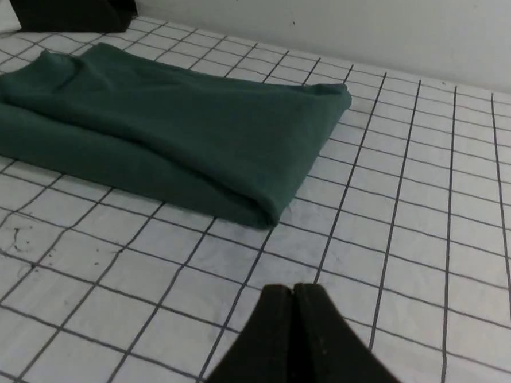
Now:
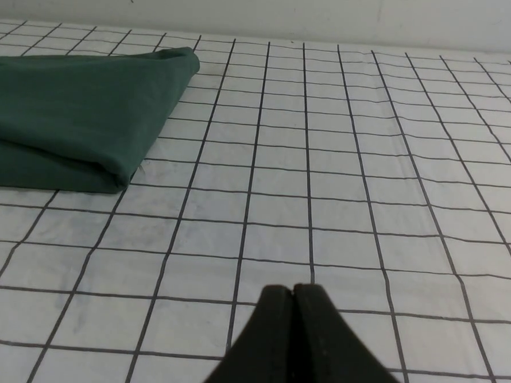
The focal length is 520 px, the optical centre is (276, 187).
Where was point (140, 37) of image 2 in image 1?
[296, 60]
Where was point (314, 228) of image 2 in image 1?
[449, 309]
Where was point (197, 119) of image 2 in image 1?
[342, 161]
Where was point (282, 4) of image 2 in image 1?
[442, 45]
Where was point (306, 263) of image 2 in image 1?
[438, 348]
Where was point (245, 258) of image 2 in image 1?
[378, 328]
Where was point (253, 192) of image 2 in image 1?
[391, 253]
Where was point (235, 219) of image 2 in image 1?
[371, 280]
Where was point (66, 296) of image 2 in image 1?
[218, 330]
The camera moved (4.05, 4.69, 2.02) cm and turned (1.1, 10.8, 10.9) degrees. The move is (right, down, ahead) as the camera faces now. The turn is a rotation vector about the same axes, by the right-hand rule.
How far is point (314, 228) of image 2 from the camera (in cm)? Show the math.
In image 1: (449, 309)
Lens distortion: small
With the camera's turn undone = (449, 309) rotated by (-1.1, -10.8, -10.9) degrees = (366, 289)
Shift in y = 289 − 228 = 61 px
Pixels from centre = 289 − 187 = 102 px
Depth = (focal length × move down − pixels from centre × move ahead) ÷ shift = (520 × 4.69 − 102 × 2.02) ÷ 61 = (2438.8 − 206.04) ÷ 61 = 2232.76 ÷ 61 = 36.6 cm
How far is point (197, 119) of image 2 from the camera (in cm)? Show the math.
In image 1: (342, 161)
Lens distortion: small
With the camera's turn undone = (342, 161) rotated by (-1.1, -10.8, -10.9) degrees = (239, 168)
Shift in y = 168 − 119 = 49 px
Pixels from centre = 168 − 187 = -19 px
Depth = (focal length × move down − pixels from centre × move ahead) ÷ shift = (520 × 4.69 − (-19) × 2.02) ÷ 49 = (2438.8 − (-38.38)) ÷ 49 = 2477.18 ÷ 49 = 50.6 cm
